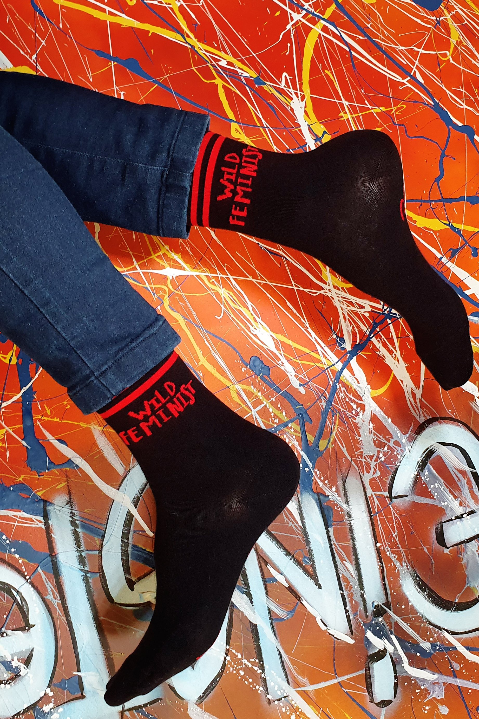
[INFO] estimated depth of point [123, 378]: 42.4 centimeters
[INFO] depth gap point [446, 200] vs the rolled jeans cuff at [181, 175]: 11.6 centimeters
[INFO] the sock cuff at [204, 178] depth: 48.2 centimeters
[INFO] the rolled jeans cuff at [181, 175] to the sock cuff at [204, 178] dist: 2.0 centimeters
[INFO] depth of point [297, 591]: 56.0 centimeters
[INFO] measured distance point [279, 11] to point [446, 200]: 25.2 centimeters
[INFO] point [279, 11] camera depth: 58.6 centimeters
